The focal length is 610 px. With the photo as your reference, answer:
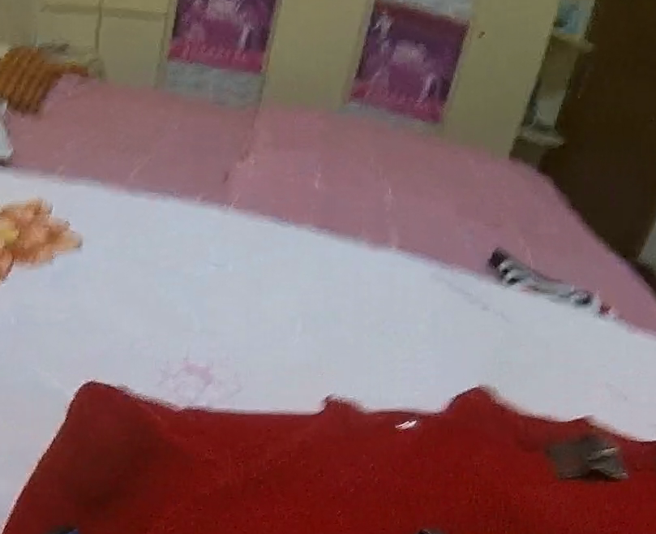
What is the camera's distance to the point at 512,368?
30.1cm

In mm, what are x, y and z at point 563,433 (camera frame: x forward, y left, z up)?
(250, -108, -70)

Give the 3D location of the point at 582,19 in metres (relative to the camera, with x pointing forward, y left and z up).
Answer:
(2.554, -1.233, 1.230)

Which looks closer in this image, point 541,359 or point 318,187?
point 541,359

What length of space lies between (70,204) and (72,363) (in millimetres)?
143

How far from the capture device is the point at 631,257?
3.117 meters

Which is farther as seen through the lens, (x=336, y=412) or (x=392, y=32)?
(x=392, y=32)

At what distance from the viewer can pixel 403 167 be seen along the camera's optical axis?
1.451 m

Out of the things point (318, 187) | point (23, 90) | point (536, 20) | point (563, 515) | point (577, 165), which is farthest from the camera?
point (577, 165)

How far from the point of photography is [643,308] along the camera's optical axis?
44.18 inches

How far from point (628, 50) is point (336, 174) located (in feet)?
7.343

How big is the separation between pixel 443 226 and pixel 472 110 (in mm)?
1422

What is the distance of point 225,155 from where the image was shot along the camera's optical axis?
1.369 m

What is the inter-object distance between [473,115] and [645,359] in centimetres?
219.2

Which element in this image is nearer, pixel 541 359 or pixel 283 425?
pixel 283 425

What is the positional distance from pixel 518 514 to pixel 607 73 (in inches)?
119.52

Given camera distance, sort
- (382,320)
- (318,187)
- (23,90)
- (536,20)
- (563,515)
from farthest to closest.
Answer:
(536,20) > (23,90) > (318,187) > (382,320) > (563,515)

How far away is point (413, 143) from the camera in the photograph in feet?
5.750

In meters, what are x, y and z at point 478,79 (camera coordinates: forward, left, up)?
(2.337, -0.620, 0.774)

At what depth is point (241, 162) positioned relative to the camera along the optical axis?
127.3 cm

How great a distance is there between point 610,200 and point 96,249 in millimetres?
3158

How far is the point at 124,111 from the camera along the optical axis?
158.1 cm

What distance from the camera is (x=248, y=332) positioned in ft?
0.867
